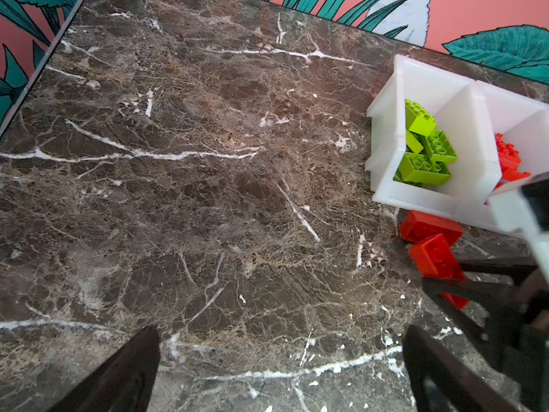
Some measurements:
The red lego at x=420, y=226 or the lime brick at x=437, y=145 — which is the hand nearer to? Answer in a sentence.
It would be the red lego.
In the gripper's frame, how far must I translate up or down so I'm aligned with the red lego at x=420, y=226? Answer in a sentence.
It's 7.9 centimetres down in the gripper's frame.
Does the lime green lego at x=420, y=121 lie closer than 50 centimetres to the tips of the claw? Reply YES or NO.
YES.
